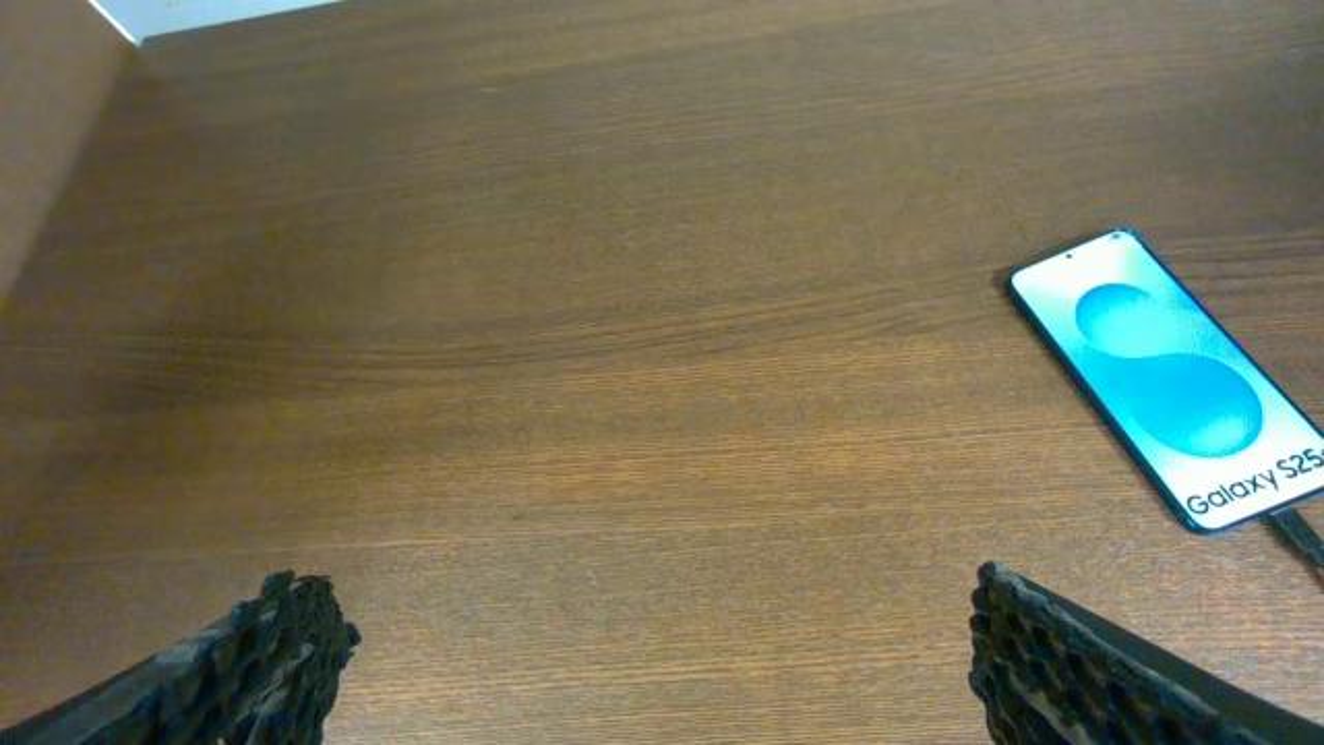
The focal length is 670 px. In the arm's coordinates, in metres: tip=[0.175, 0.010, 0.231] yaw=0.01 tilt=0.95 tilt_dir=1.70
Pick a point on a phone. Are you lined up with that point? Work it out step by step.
Phone: pixel (1221, 437)
Where the gripper would land if lowered straight down: (747, 694)
Gap right in the picture ≈ 0.231 m
Gap up in the picture ≈ 0.109 m
Picture right, in the arm's axes = (cos(yaw), sin(yaw)) = (cos(0.01), sin(0.01)) = (1.000, 0.010)
Picture up, in the arm's axes = (-sin(yaw), cos(yaw)) = (-0.010, 1.000)
Move = gap right · picture right + gap up · picture up = 0.231 · (1.000, 0.010) + 0.109 · (-0.010, 1.000) = (0.230, 0.111) m
Goal = tip + move = (0.175, 0.010) + (0.230, 0.111) = (0.405, 0.121) m
Distance to move = √(0.230² + 0.111²) = 0.255 m
Lined up (within 0.02 m)? 0.255 ≥ 0.02, so no
